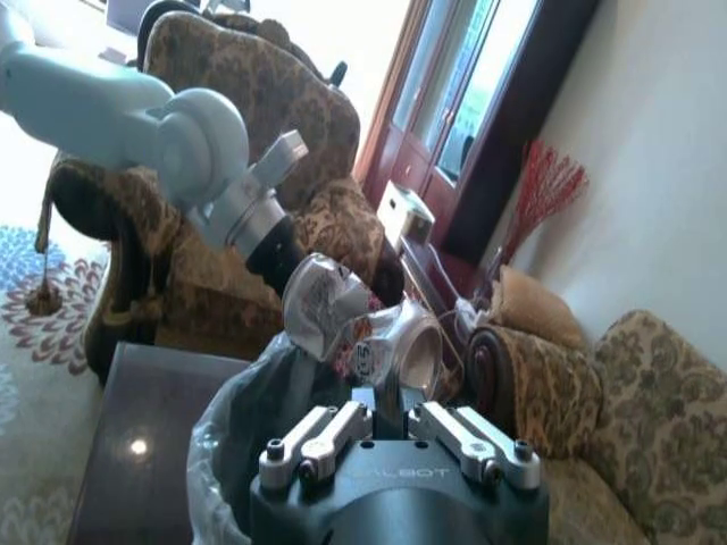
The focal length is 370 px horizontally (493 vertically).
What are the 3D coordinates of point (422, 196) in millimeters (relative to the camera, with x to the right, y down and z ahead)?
(444, -487, 2984)

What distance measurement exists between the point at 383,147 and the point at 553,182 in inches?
74.05

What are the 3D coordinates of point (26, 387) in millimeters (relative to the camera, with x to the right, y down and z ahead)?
(-1147, 281, 1233)

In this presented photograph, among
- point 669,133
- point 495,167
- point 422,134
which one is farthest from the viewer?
point 422,134

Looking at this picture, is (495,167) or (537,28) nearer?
(537,28)

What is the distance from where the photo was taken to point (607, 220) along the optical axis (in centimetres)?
209.8

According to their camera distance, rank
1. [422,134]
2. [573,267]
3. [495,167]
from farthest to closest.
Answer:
[422,134]
[495,167]
[573,267]

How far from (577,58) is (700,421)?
1803 millimetres

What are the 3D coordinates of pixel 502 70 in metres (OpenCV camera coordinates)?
(0.879, -1.003, 2.382)

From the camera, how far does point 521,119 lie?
2.477m

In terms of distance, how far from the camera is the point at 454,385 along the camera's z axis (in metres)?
1.692

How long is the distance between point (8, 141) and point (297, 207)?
5.533ft

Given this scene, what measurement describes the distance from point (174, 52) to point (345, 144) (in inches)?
31.80

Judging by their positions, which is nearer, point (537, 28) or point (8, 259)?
point (8, 259)

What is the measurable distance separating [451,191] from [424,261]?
629 millimetres

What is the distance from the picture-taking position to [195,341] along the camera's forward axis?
1334 mm

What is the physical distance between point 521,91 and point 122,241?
7.602 feet

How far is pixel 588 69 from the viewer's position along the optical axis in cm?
232.2

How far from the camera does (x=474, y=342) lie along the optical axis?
158.9 cm

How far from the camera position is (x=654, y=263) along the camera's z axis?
1.859 m

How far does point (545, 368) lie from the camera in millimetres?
1516

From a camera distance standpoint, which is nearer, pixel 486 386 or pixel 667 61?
pixel 486 386

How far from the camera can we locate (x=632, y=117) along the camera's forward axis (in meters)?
2.060
